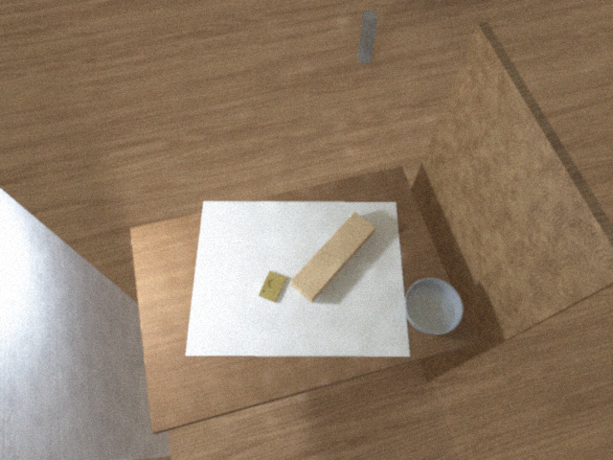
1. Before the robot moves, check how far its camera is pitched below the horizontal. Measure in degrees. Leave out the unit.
65
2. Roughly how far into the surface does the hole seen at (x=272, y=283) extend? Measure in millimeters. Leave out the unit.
4
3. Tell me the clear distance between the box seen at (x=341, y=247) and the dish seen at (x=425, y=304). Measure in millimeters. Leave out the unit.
161
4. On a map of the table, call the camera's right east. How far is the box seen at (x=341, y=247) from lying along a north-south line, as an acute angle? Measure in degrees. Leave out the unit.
41
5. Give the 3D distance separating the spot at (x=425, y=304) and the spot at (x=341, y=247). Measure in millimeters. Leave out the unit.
250
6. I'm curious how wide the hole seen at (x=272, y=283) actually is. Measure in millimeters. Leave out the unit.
24
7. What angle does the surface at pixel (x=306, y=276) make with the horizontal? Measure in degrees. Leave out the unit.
0
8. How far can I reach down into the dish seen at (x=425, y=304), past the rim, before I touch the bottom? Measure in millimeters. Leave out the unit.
34
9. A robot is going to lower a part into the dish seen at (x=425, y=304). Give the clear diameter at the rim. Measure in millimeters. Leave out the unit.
133
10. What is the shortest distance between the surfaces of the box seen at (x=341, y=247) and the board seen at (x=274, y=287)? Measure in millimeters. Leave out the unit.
17
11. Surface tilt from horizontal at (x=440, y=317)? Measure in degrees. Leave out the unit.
0
